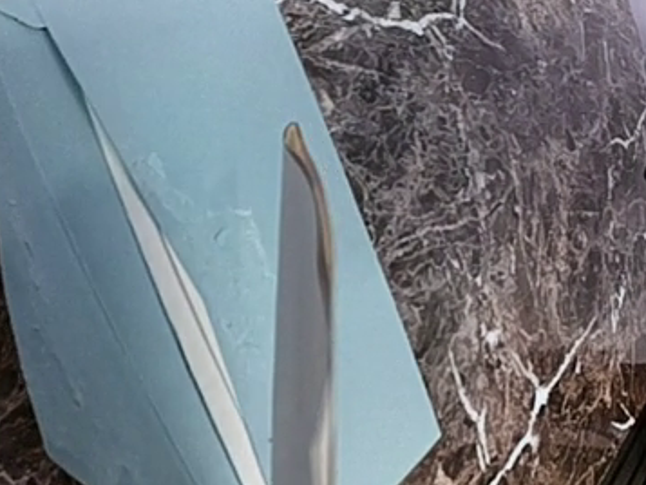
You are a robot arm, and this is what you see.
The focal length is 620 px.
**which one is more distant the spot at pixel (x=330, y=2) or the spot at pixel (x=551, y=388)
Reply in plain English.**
It's the spot at pixel (x=551, y=388).

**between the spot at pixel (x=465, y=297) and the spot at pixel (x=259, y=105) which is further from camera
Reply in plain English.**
I think the spot at pixel (x=465, y=297).

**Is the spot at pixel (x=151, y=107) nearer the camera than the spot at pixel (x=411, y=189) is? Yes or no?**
Yes

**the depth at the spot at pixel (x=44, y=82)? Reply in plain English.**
Estimated at 16 cm.

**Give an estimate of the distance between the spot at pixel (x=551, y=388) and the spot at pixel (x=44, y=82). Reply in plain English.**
It's about 31 cm.

